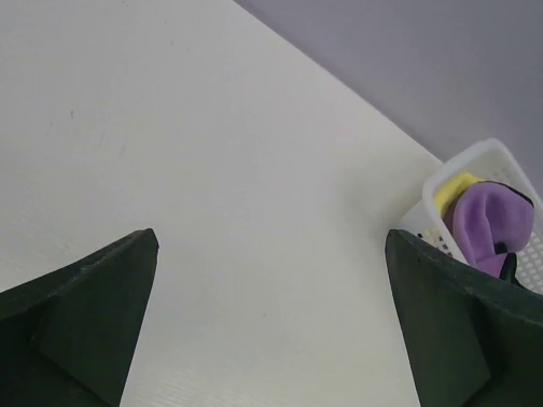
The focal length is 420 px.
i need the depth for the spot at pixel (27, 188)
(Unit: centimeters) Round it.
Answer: 34 centimeters
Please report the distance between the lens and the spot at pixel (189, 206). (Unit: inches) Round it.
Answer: 16 inches
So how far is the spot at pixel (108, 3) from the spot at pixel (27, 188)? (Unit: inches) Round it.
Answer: 9 inches
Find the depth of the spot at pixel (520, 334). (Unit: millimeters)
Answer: 66 millimeters
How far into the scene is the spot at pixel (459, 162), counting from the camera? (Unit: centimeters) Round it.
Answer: 52 centimeters
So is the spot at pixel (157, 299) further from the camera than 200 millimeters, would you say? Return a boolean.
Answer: True
